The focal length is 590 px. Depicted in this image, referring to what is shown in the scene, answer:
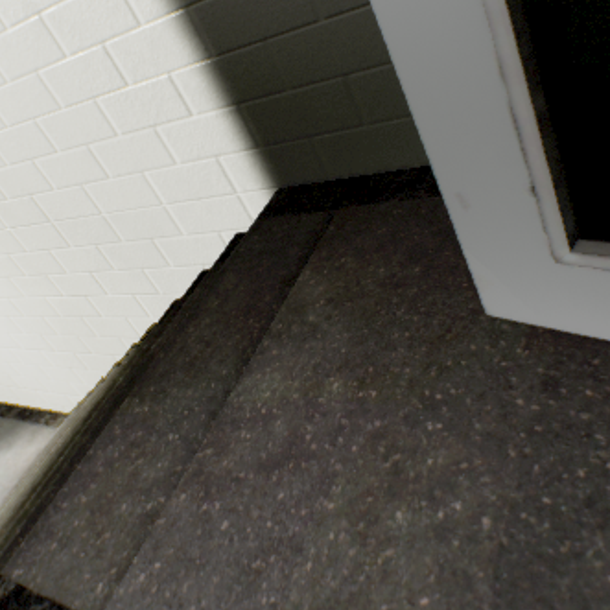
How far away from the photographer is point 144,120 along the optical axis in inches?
81.1

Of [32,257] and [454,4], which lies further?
[32,257]

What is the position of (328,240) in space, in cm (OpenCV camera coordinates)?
(7, -19, 166)

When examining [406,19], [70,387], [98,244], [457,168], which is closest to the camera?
[406,19]

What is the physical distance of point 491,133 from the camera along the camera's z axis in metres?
0.87

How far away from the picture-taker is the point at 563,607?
816 mm

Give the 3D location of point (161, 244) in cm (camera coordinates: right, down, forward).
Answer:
(-64, -28, 258)

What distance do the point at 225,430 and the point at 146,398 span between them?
0.30 m

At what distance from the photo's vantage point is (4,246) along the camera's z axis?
10.5 ft

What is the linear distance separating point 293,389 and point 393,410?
24 cm

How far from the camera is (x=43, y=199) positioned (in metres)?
2.71

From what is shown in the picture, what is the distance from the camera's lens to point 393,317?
4.34 feet

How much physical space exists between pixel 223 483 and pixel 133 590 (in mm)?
229

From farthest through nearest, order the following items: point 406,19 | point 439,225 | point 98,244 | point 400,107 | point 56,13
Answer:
point 98,244
point 56,13
point 400,107
point 439,225
point 406,19

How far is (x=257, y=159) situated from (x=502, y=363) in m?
1.19

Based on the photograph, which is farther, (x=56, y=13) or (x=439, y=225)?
(x=56, y=13)

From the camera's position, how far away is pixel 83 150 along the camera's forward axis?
91.4 inches

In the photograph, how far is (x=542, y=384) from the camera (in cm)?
105

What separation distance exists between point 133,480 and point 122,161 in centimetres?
141

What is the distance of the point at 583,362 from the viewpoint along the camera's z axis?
3.44ft

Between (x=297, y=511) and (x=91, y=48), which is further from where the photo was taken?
(x=91, y=48)

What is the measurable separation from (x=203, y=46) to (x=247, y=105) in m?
0.23

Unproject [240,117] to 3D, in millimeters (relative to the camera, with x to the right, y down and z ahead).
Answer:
(-214, -628, 1876)
